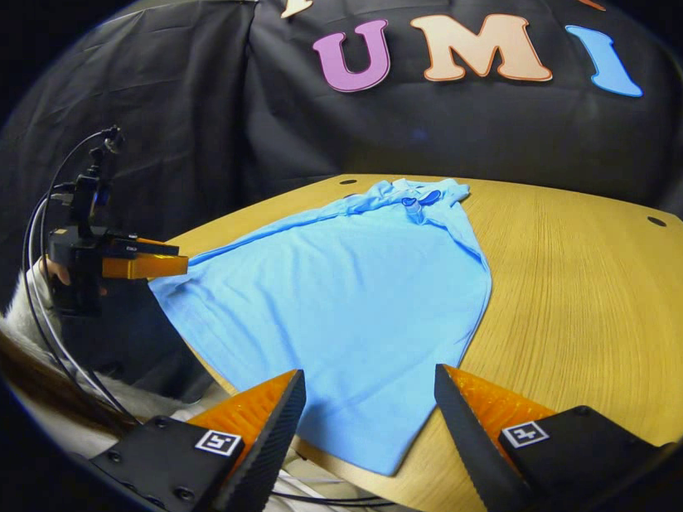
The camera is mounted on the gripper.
### What's farther from the viewpoint: the surface at (432, 253) or the surface at (475, 374)? Answer in a sentence.
Between the surface at (475, 374) and the surface at (432, 253), the one that lies farther from the camera is the surface at (432, 253).

### Kindly provide the distance between the surface at (251, 261) and the surface at (432, 253). Answer in a sentence.
The straight-line distance between the surface at (251, 261) and the surface at (432, 253) is 25 cm.

### Which would the camera see as farther away: the surface at (251, 261) or the surface at (225, 87)? Answer in a sentence.
Given the surface at (251, 261) and the surface at (225, 87), the farther one from the lens is the surface at (225, 87).

### Is the surface at (408, 312) more in the foreground than the surface at (205, 124)? Return a boolean.
True

### I want to know how far the surface at (278, 352) is from the camera. Answer in a sentence.
Relative to the camera, the surface at (278, 352) sits at a depth of 21 cm.

### Estimate the real-world distance between the surface at (278, 352) and the surface at (475, 374). Answer in a sentence.
From the surface at (278, 352) to the surface at (475, 374) it is 16 cm.

